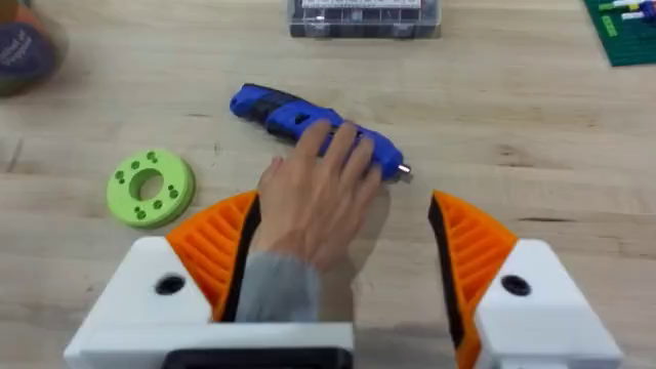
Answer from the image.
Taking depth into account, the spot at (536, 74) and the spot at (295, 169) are 32.8 centimeters apart.
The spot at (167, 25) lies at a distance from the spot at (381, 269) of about 38.8 centimeters.
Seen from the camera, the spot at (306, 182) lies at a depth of 30.8 centimeters.
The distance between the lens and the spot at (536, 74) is 44.8 centimeters.
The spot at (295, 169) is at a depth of 31.1 centimeters.
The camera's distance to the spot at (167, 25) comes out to 45.9 centimeters.
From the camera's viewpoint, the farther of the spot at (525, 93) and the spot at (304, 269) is the spot at (525, 93).
